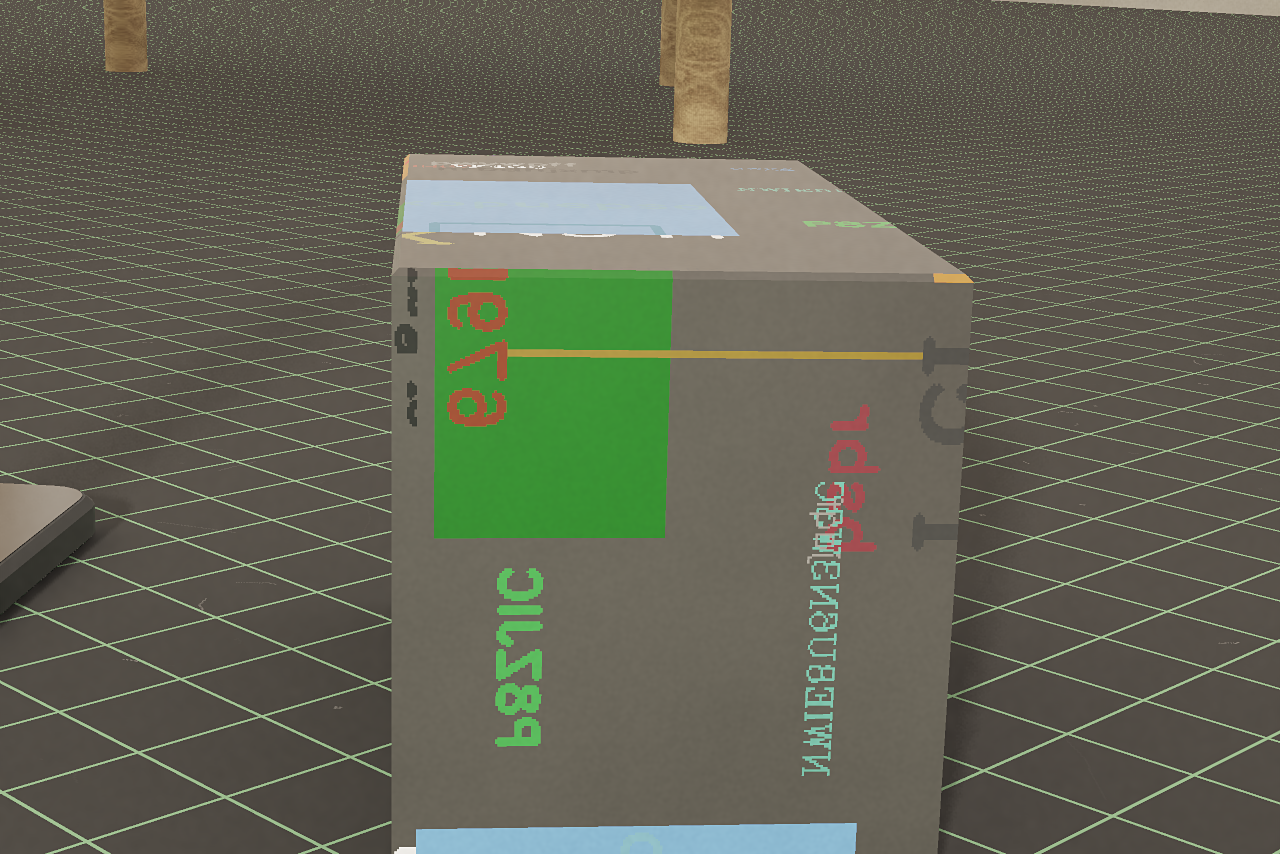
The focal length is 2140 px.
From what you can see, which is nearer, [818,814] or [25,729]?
[818,814]

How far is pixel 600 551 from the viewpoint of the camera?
0.779 ft

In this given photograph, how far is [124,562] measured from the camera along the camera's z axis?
37.1 cm

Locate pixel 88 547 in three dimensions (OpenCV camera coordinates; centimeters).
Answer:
(-9.8, 2.1, 37.9)

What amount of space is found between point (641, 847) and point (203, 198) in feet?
2.064

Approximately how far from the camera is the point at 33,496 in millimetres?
380

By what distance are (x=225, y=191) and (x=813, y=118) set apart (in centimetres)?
48.2

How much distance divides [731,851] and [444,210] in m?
0.089

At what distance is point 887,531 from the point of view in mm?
240

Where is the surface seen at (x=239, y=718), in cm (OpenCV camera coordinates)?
(-5.6, 4.1, 30.1)

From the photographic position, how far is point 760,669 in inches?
9.55

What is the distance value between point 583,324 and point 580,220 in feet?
0.130

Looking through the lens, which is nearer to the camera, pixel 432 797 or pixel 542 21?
pixel 432 797

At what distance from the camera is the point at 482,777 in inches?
9.54

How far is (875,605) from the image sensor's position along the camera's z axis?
242 mm

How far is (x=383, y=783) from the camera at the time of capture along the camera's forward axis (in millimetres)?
280

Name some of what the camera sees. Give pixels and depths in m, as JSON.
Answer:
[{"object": "box", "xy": [668, 510], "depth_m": 0.237}]

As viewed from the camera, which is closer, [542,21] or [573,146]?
[573,146]
